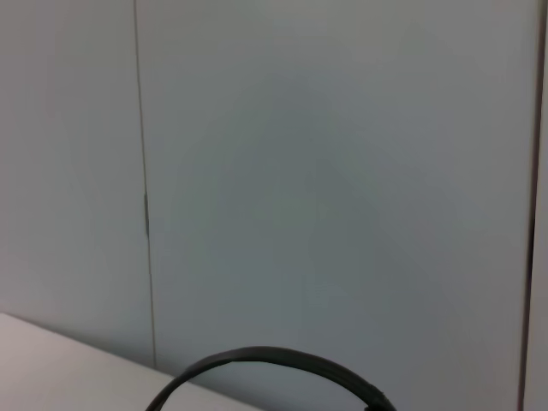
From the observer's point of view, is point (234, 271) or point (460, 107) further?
point (234, 271)

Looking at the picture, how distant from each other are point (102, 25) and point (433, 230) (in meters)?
0.43

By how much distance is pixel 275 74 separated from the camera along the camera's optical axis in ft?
1.55

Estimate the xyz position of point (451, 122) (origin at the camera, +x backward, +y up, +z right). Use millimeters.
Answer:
(-394, 64, 130)

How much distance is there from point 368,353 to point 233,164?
0.22 meters

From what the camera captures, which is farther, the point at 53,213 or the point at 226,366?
the point at 53,213

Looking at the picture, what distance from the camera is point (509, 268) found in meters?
0.39

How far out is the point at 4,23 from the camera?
26.85 inches

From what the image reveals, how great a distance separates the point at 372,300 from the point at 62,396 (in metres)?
0.34

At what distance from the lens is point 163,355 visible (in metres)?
0.61

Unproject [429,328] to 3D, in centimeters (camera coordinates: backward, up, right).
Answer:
(-42.8, -10.0, 12.3)

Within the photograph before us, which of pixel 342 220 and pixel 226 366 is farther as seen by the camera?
pixel 226 366

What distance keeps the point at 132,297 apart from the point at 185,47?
30.0cm

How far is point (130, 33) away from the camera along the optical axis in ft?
1.85

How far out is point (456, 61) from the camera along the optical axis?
0.39 metres

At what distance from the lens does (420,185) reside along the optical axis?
41.4 cm

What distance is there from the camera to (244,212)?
516 millimetres
